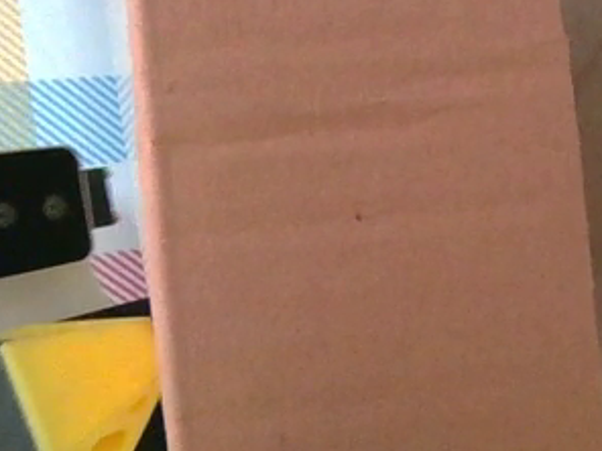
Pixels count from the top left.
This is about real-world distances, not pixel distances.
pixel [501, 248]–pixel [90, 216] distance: 23.8 cm
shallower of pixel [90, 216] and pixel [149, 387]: pixel [149, 387]
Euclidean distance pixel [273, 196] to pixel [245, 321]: 1.2 cm
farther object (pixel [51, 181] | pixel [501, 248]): pixel [51, 181]
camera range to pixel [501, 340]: 7.4 cm
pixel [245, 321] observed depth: 7.4 cm
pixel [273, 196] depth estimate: 7.5 cm
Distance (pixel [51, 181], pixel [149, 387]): 11.2 cm
